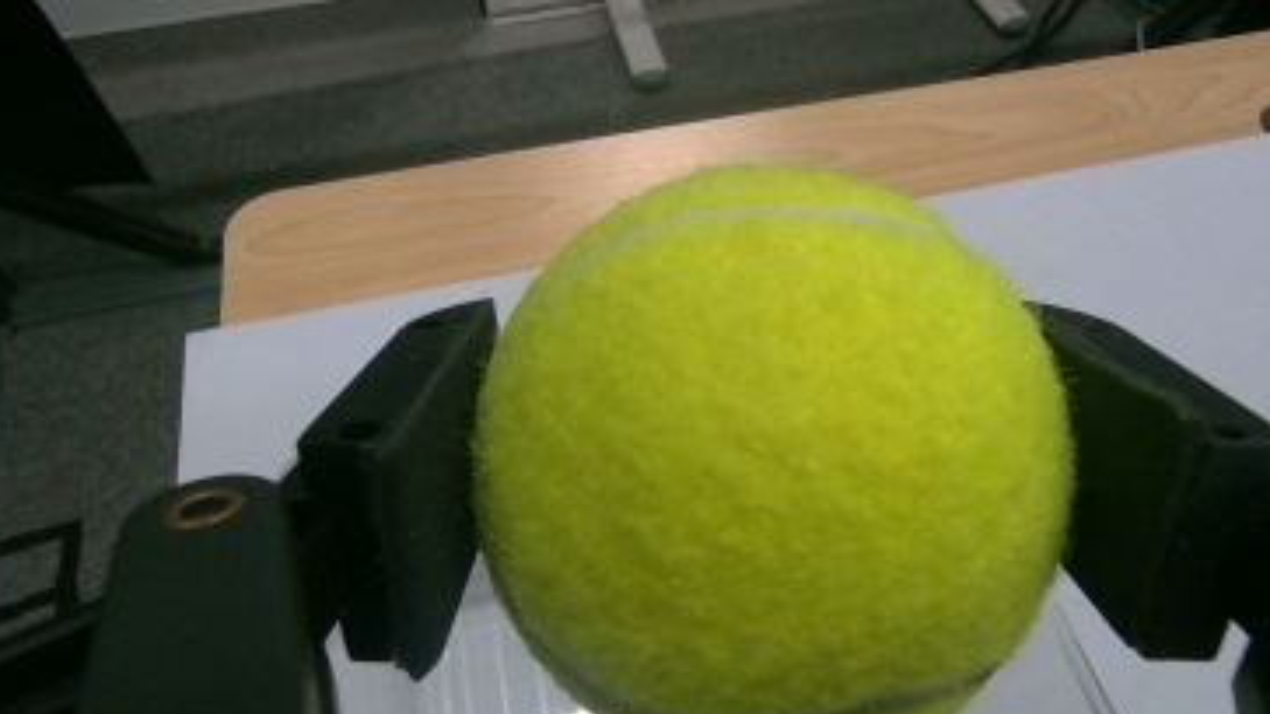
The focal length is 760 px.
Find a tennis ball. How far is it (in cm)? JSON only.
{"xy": [771, 439], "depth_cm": 7.2}
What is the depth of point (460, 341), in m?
0.10
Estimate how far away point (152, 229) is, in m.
1.11
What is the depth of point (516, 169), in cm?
37.1
